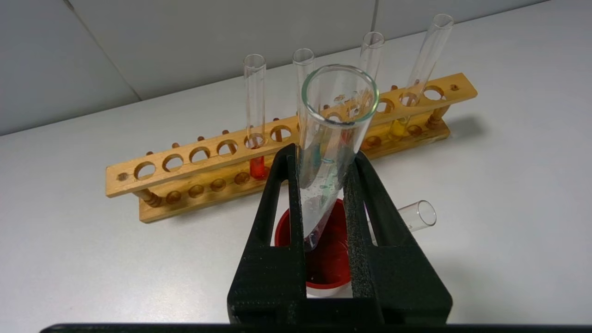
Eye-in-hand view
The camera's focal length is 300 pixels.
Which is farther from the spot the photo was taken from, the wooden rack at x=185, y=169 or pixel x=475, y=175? Pixel x=475, y=175.
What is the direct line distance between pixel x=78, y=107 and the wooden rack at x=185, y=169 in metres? About 0.307 m.
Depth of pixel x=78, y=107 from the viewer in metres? About 0.481 m.
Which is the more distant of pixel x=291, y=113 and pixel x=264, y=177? Pixel x=291, y=113.
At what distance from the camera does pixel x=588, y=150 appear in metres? About 0.384 m.
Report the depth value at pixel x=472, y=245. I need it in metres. About 0.335 m.
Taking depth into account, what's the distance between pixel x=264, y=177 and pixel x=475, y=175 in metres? About 0.269 m.
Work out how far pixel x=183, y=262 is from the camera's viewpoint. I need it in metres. About 0.351 m.
